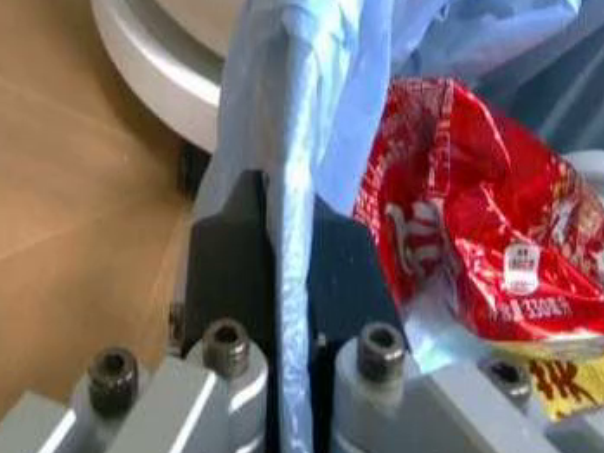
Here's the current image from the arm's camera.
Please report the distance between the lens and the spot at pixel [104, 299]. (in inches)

17.3 inches.

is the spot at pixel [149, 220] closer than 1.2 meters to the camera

Yes.

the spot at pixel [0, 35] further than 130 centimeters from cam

No.

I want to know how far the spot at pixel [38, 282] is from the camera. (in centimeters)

43.2 centimeters.

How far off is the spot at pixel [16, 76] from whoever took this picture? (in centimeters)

50.3 centimeters.

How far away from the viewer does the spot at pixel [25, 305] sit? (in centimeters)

42.3 centimeters.

